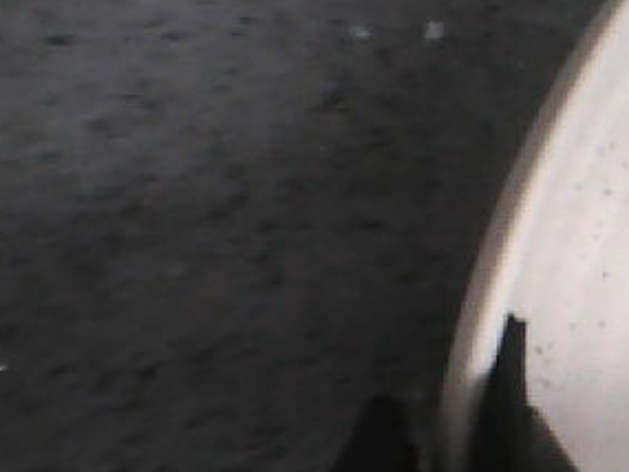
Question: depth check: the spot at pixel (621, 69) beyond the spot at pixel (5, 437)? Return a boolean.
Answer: False

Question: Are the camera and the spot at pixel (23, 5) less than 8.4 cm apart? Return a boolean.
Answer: False

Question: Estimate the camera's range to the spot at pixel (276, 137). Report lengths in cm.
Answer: 20

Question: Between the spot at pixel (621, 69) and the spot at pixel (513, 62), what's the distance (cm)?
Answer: 8

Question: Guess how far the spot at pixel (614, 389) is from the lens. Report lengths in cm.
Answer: 15

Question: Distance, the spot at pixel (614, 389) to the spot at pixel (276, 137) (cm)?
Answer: 8

